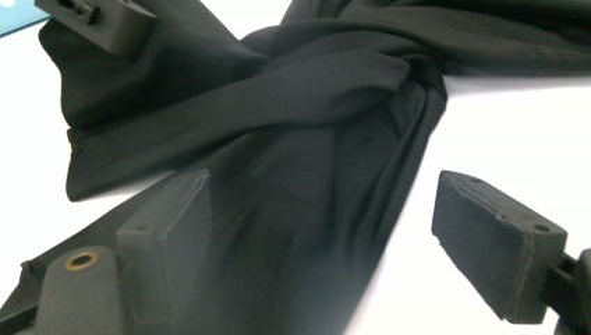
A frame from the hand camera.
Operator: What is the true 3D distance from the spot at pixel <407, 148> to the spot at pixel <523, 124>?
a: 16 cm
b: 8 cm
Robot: b
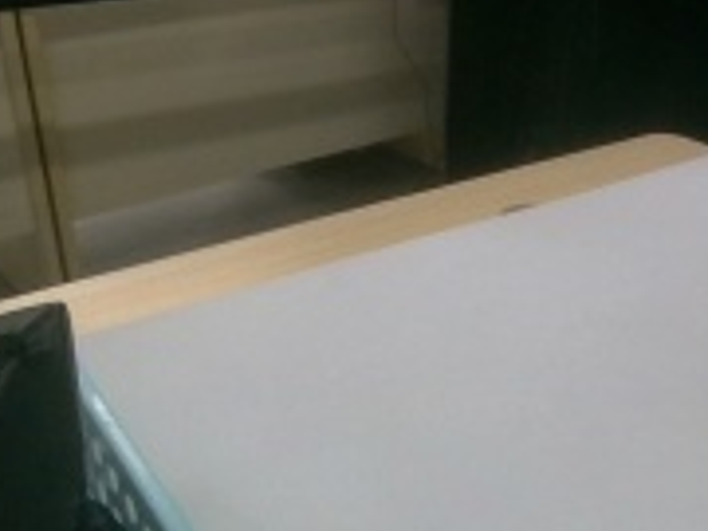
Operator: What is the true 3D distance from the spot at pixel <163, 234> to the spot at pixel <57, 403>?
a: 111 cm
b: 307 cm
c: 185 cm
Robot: c
